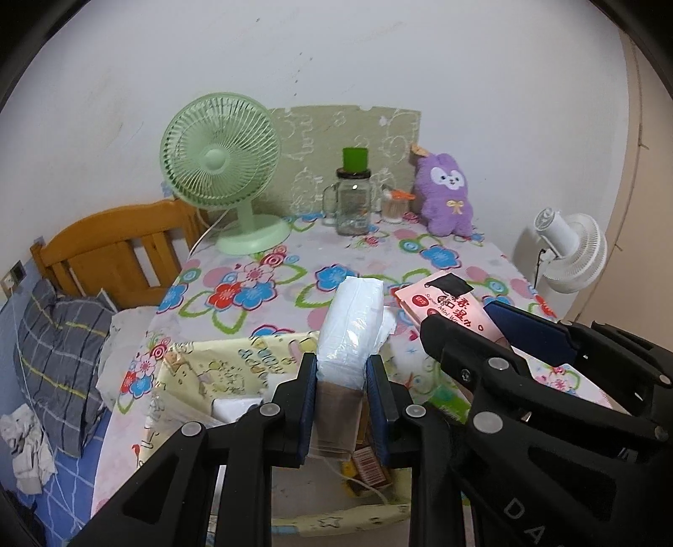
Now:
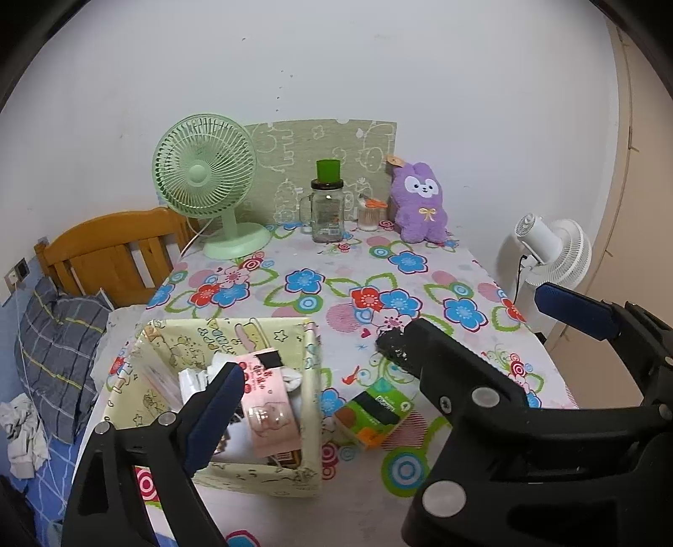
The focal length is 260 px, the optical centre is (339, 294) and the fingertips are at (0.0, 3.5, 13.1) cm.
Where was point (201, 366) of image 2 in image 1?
[239, 392]
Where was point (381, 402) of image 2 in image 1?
[445, 412]
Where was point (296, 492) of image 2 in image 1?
[391, 522]
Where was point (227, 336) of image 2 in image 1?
[277, 356]
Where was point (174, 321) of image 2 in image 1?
[204, 343]
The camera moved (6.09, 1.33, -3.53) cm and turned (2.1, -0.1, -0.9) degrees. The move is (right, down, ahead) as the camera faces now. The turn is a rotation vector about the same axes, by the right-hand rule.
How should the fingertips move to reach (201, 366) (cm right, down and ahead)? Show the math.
Match in image 1: (239, 392)
Lens distortion: too large to triangulate
Depth by eye ≈ 26.2 cm
Right of the camera ≈ -16.0 cm
Down from the camera ≈ 8.4 cm
From the fingertips = (right, down, depth) − fingertips = (-16.0, 8.4, 26.2) − (0.0, 3.5, 13.1) = (-16.0, 4.9, 13.1) cm
Between the fingers? no
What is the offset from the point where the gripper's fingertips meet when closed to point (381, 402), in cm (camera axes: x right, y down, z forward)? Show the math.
Match in image 1: (445, 412)
Lens distortion: too large to triangulate
Depth by eye ≈ 25.7 cm
Right of the camera ≈ 4.4 cm
Down from the camera ≈ 11.5 cm
From the fingertips = (right, down, depth) − fingertips = (4.4, 11.5, 25.7) − (0.0, 3.5, 13.1) = (4.4, 8.0, 12.6) cm
Between the fingers? no
